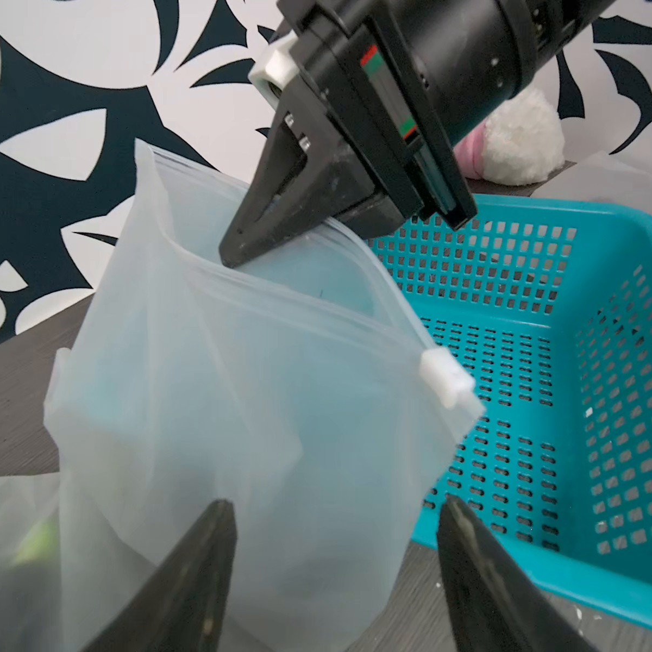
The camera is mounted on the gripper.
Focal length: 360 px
> Should the jaws be shifted right to match up with the teal perforated basket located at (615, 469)? Reply YES or NO.
YES
> How far must the jaws travel forward to reach the level of the teal perforated basket?
94 mm
